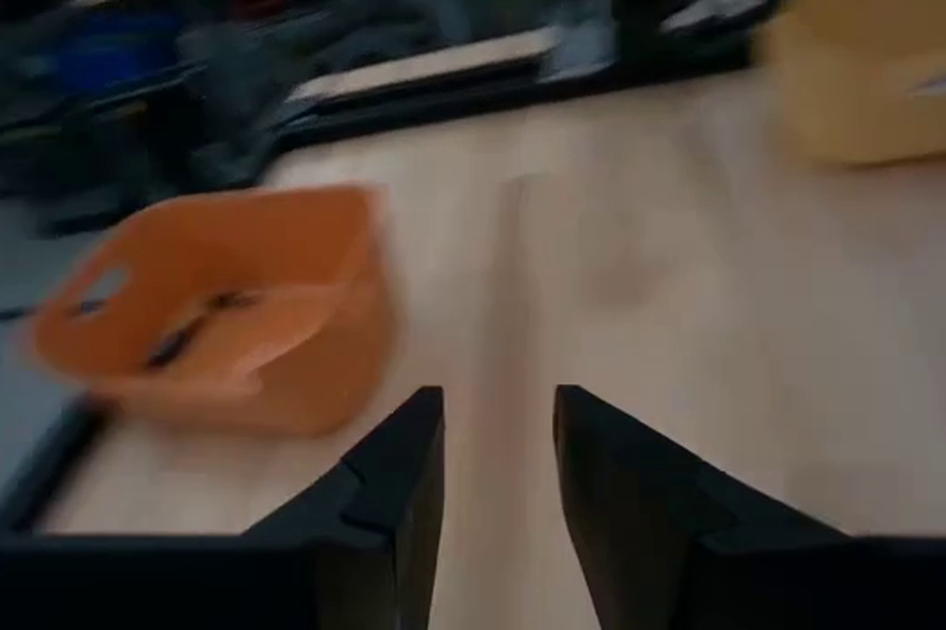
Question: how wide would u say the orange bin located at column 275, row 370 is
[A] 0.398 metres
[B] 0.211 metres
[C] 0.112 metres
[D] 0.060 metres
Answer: B

